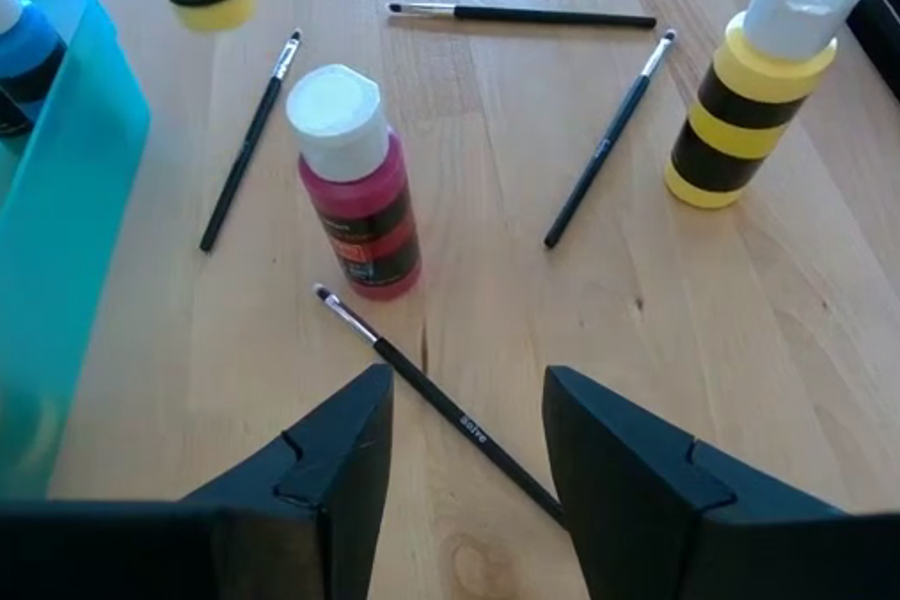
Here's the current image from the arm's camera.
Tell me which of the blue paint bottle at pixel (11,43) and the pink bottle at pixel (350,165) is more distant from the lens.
The blue paint bottle.
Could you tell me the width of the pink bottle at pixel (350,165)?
3.1 cm.
